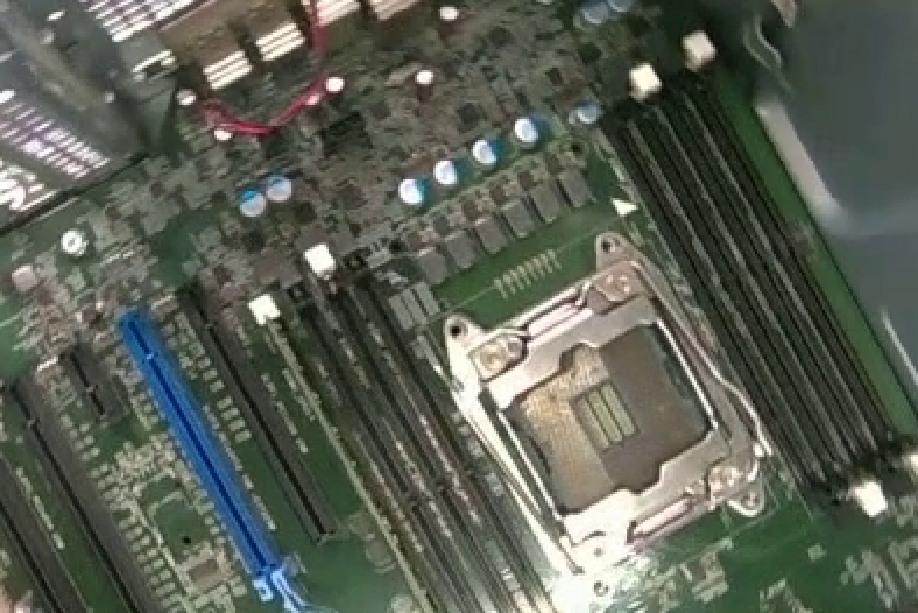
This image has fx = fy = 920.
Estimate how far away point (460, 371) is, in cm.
29.4
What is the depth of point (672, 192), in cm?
30.1
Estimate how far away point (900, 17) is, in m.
0.22
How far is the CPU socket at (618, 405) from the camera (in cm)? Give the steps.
True size ≈ 7.6 cm
Endpoints: (509, 476), (705, 350)
Size in pixels = √((705 − 509)² + (476 − 350)²) = 233 px
Depth = focal length × true size ÷ size in pixels = 920 × 7.6 ÷ 233 = 30.0 cm
